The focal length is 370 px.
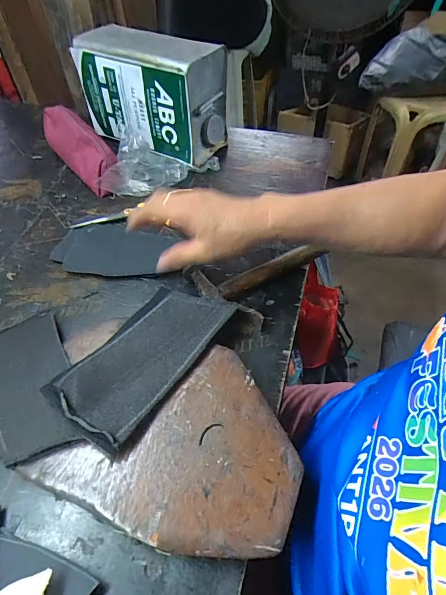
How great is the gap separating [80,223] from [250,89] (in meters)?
1.854

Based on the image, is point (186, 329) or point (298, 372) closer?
point (186, 329)

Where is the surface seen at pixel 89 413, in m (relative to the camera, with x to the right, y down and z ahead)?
(-0.115, 0.100, 0.318)

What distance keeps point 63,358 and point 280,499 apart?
23.5 centimetres

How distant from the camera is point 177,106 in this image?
0.560m

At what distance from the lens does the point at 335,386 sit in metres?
0.529

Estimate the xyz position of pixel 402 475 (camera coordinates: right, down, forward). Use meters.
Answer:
(0.106, 0.105, 0.218)

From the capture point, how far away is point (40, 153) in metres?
0.677

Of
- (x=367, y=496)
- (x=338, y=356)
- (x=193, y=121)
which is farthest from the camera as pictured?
(x=338, y=356)

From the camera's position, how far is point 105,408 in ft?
1.063

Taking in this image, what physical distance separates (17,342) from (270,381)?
0.885 ft

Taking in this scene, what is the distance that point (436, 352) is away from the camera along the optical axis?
0.772ft

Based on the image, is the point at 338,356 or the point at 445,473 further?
the point at 338,356

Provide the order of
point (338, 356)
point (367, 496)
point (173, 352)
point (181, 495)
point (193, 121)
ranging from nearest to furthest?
point (367, 496) < point (181, 495) < point (173, 352) < point (193, 121) < point (338, 356)

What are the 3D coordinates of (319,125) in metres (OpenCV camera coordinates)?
(0.387, -0.689, 1.482)

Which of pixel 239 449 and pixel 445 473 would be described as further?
pixel 239 449

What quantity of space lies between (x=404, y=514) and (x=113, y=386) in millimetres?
246

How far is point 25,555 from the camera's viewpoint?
277 millimetres

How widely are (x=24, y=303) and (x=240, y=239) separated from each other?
28.1cm

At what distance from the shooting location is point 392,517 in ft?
0.687

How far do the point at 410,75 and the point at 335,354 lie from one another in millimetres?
973

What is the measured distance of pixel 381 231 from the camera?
0.363 metres

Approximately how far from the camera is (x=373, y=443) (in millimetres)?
247
